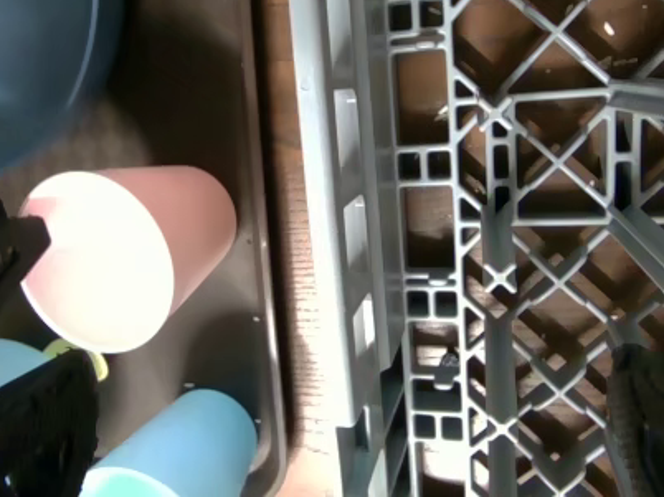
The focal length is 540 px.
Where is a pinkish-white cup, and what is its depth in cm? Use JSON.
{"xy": [139, 222], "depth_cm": 20.7}
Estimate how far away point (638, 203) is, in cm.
22.2
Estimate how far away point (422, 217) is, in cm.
26.2
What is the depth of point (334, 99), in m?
0.173
